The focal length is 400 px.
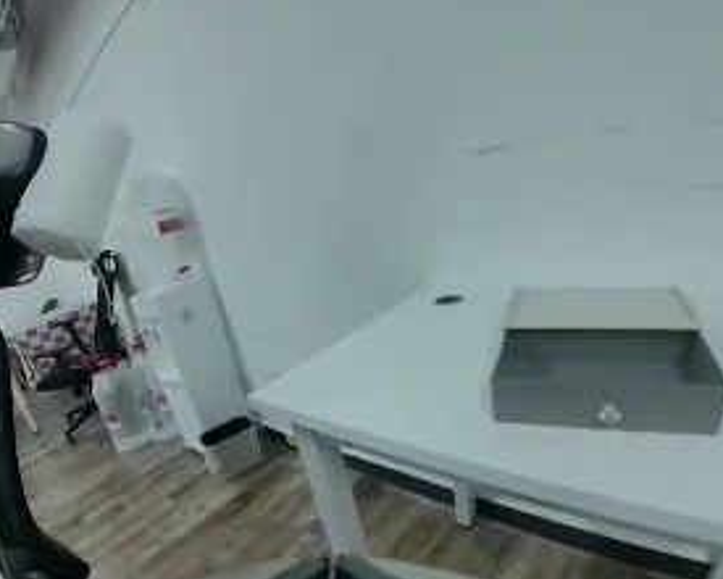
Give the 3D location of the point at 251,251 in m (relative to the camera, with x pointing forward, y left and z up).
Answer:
(1.290, 0.361, 0.131)

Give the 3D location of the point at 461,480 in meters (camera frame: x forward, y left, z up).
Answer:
(0.338, -0.096, -0.175)

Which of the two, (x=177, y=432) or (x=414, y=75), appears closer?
(x=414, y=75)

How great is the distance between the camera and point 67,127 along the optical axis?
149mm

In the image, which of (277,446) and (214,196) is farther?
(277,446)

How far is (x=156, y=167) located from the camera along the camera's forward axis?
1.50m

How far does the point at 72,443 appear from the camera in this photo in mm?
1788

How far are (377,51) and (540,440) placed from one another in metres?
0.84

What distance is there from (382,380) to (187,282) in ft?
3.70

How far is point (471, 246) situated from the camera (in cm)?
84.8

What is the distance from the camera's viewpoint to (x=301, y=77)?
976 millimetres

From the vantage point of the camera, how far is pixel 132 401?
1.68 meters

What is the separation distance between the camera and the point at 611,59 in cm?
60.2

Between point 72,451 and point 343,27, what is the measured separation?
2.27 meters

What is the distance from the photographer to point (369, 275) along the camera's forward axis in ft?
3.38

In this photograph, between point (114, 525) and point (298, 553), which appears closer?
point (298, 553)

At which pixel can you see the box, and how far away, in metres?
(611,361), 0.431 metres

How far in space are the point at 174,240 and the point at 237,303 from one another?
336mm
